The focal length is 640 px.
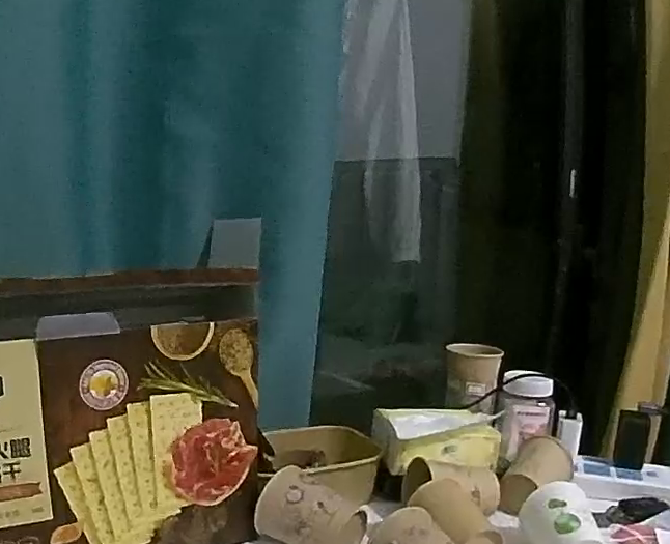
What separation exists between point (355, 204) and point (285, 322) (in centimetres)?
98.8

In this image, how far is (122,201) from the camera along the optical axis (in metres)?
0.63

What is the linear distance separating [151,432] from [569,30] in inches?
48.13

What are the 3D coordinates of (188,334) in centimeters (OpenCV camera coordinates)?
(-12.4, 5.0, 52.7)

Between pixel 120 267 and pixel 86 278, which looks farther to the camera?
pixel 120 267

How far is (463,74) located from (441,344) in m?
0.67

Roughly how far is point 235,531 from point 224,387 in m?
0.14

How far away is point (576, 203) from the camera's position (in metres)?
1.28

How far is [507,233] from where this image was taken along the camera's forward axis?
4.638 feet

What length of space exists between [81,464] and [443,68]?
135.4cm

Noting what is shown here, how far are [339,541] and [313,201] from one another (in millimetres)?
346

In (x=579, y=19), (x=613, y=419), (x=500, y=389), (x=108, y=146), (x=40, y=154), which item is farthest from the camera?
(x=579, y=19)

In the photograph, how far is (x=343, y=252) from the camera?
1.63m

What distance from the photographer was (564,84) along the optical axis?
4.252 ft

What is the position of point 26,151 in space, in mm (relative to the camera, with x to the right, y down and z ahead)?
(-280, -124, 537)

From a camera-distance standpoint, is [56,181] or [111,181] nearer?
[56,181]

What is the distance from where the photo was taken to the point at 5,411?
1.430 feet

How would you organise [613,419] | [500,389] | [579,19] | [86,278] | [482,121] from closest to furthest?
[86,278], [500,389], [613,419], [579,19], [482,121]

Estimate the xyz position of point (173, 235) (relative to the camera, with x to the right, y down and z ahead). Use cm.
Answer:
(-16.6, -4.1, 65.1)

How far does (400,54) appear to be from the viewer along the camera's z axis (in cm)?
161.6

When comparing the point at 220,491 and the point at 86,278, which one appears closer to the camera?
the point at 86,278

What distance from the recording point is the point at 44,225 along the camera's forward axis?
56.2cm

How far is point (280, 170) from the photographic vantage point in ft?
2.14
